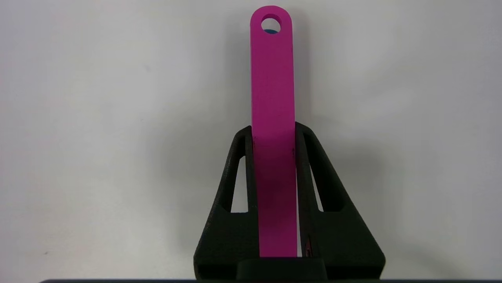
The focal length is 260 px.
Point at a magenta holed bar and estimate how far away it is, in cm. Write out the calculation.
Location: (272, 98)
Edges: (251, 131), (294, 130)
Size in the image = √((294 − 251)² + (131 − 130)²) = 43 px
Actual size ≈ 2.0 cm
Distance = focal length × actual size ÷ size in the image = 260 × 2.0 ÷ 43 = 12.1 cm
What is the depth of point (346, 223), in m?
0.078
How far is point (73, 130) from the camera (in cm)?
14.3
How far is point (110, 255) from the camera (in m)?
0.137
